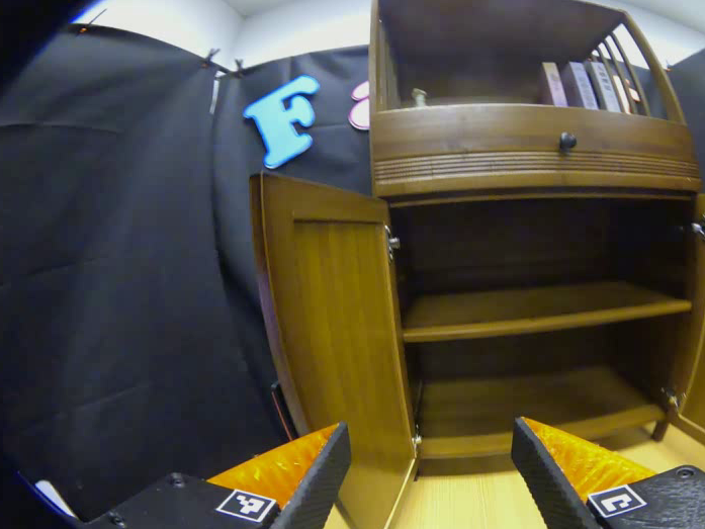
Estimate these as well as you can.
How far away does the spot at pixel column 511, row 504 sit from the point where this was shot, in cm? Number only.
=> 37.6
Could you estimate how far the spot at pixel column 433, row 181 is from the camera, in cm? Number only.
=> 41.0
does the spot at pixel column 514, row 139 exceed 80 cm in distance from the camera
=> No.
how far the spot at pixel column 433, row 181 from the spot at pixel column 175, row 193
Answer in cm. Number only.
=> 72.5
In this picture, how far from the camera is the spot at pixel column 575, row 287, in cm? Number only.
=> 58.5
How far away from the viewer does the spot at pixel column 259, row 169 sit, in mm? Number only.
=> 951
